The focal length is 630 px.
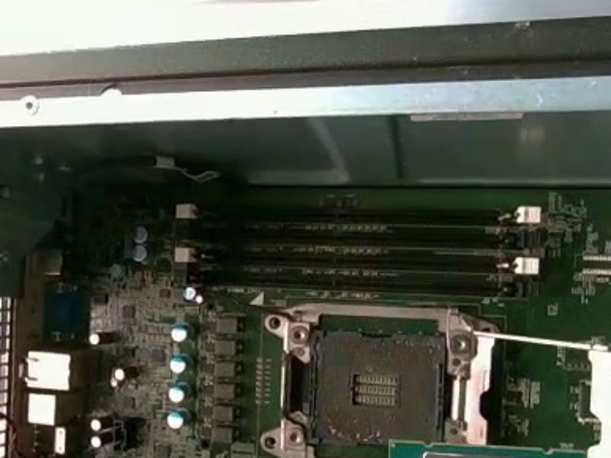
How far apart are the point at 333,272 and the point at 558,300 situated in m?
0.101

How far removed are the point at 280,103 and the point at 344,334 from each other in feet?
0.552

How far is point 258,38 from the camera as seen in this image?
0.478 ft

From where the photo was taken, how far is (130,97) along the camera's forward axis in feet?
0.494

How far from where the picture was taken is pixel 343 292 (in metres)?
0.298

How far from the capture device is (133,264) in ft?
1.033

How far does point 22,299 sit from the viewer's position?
11.51 inches

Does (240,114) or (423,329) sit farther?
(423,329)

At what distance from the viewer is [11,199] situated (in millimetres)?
239

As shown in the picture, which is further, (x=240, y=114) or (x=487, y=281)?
(x=487, y=281)

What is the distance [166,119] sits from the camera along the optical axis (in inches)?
5.85

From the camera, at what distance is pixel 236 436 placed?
0.300 meters

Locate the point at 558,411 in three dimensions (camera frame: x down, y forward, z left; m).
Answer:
(0.083, 0.286, -0.114)

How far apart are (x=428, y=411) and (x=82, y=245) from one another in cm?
18.8

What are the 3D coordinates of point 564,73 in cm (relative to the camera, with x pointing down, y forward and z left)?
(-3.2, 13.8, -5.4)

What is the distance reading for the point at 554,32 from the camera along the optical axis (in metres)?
0.137

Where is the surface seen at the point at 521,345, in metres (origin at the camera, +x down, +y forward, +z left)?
(0.053, 0.288, -0.097)

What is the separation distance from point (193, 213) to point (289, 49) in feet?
0.548

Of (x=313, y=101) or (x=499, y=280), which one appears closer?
(x=313, y=101)

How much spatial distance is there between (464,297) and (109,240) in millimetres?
176

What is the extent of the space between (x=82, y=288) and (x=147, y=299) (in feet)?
0.114
